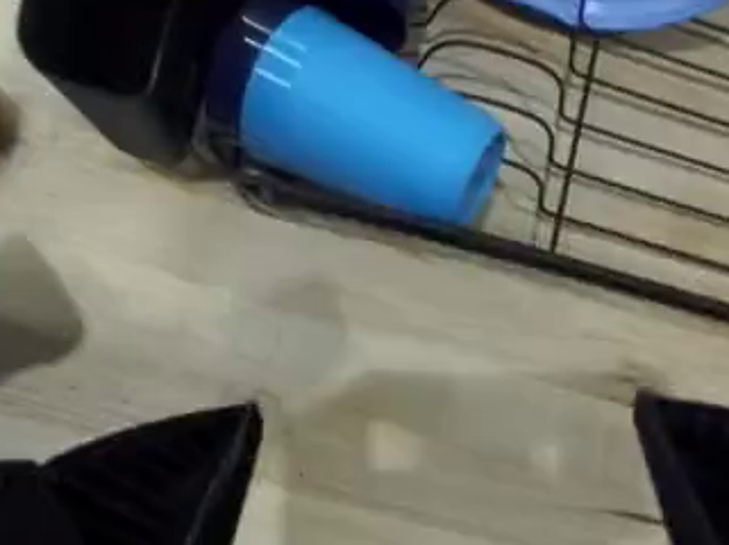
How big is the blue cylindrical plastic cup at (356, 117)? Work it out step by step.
Real size ≈ 13.1 cm
Edge pixels: (216, 48), (491, 185)
Size in the image = √((491 − 216)² + (185 − 48)²) = 307 px
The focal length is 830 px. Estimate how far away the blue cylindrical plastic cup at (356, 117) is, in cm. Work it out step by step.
Depth = focal length × real size ÷ size in the image = 830 × 13.1 ÷ 307 = 35.4 cm
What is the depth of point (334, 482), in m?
0.436
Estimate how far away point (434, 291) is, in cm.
45.2
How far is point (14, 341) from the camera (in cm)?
42.0
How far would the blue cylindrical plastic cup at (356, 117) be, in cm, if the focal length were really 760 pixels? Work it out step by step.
Depth = focal length × real size ÷ size in the image = 760 × 13.1 ÷ 307 = 32.4 cm
